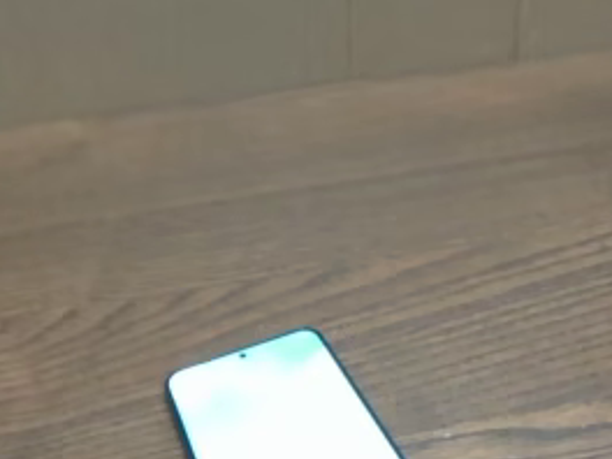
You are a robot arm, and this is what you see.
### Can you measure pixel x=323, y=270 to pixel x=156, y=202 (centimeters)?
13.2 cm

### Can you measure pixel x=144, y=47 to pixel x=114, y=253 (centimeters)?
21.9 cm

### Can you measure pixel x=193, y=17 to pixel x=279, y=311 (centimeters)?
29.9 cm

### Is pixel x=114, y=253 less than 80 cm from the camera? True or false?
true

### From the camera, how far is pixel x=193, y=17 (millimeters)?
586 mm

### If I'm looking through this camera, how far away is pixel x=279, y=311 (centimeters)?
38.7 cm

